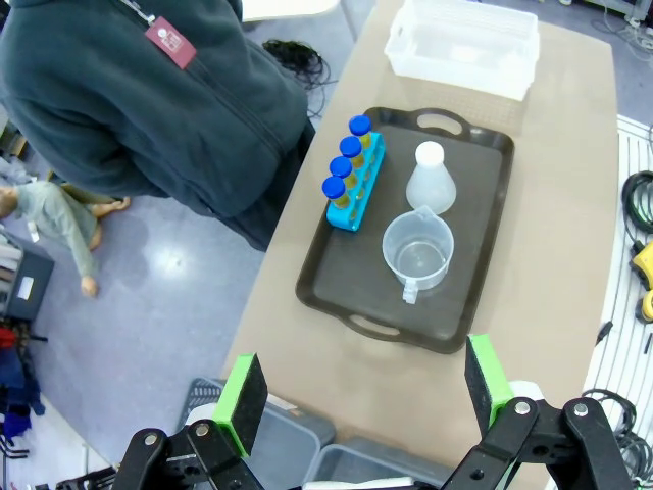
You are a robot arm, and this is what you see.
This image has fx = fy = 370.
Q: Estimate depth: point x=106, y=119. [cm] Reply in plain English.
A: 43.9 centimeters or so.
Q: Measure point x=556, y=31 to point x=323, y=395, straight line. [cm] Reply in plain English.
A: Just about 91.9 centimeters.
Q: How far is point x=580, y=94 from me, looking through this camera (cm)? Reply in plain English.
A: Approximately 58.6 centimeters.
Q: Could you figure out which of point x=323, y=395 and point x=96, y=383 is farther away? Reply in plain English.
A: Probably point x=96, y=383.
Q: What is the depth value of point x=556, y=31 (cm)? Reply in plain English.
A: Approximately 63.3 centimeters.
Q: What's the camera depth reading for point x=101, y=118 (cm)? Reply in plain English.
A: 43.1 centimeters from the camera.
